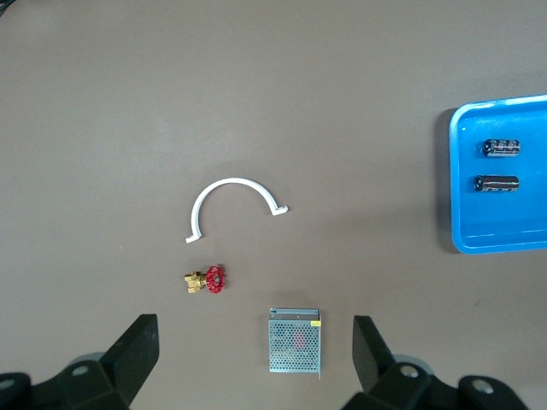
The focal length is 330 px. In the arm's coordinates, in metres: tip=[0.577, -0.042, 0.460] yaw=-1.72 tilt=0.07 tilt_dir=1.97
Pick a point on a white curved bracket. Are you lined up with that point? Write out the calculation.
White curved bracket: pixel (276, 209)
Spot straight below the gripper: (284, 212)
Offset right in the picture: about -0.014 m
Offset up in the picture: about 0.006 m
Picture right, in the arm's axes = (cos(yaw), sin(yaw)) = (cos(-1.72), sin(-1.72)) = (-0.149, -0.989)
Picture up, in the arm's axes = (-sin(yaw), cos(yaw)) = (0.989, -0.149)
Move = offset right * picture right + offset up * picture up = -0.014 * (-0.149, -0.989) + 0.006 * (0.989, -0.149) = (0.008, 0.013) m
Goal = tip + move = (0.577, -0.042) + (0.008, 0.013) = (0.585, -0.029) m
Distance to move = sqrt(0.008^2 + 0.013^2) = 0.015 m
Lined up (within 0.02 m)? 0.015 < 0.02, so yes
